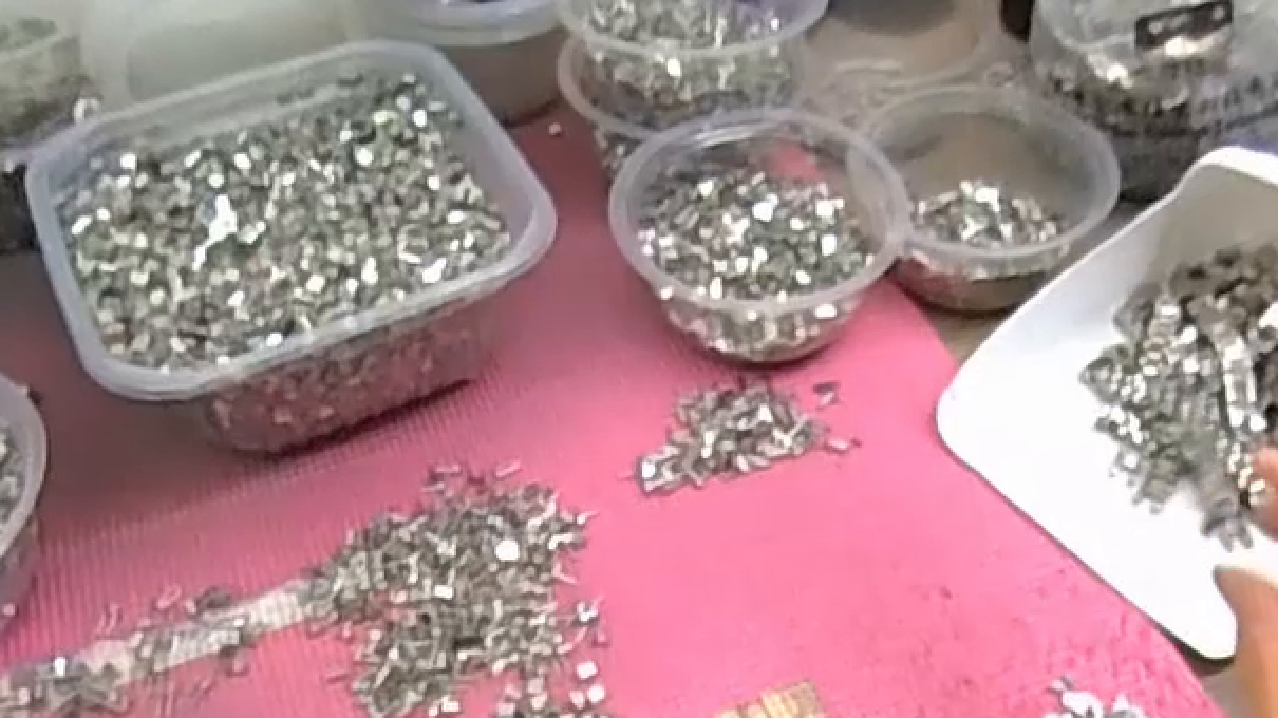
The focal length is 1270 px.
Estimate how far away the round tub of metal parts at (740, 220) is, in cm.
54.3
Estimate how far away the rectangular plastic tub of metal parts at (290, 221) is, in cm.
52.5
